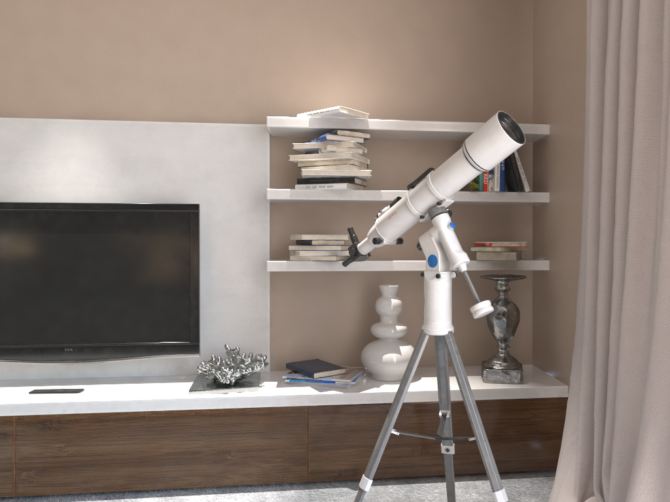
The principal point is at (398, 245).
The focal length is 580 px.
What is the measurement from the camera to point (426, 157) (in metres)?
2.92

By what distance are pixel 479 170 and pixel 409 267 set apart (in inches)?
40.8

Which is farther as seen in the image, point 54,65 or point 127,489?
point 54,65

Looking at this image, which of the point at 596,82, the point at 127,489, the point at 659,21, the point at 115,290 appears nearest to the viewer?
the point at 659,21

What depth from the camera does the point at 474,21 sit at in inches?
116

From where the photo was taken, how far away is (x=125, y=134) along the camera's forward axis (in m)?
2.69

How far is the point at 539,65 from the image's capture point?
289 centimetres

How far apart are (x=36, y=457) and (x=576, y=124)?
2.59 m

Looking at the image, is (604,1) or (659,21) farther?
(604,1)

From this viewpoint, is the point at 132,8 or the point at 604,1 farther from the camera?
the point at 132,8

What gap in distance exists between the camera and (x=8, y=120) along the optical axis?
8.63 feet

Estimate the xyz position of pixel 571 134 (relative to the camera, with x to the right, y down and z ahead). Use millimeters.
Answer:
(759, -486, 2520)

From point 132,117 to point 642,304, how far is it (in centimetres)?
238

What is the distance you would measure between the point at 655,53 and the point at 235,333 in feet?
6.97

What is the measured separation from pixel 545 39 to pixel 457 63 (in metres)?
0.44

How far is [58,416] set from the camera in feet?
7.49

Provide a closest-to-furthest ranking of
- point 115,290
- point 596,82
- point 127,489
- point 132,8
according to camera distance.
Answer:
point 596,82, point 127,489, point 115,290, point 132,8

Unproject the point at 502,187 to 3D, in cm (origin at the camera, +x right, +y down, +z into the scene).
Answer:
(49, -27, 271)

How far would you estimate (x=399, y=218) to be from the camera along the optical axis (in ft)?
6.20

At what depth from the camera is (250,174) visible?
2765 millimetres

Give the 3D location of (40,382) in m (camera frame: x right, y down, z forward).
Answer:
(-1.62, 0.62, 2.60)

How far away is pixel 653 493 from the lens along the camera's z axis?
1.40m

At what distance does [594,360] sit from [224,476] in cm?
154
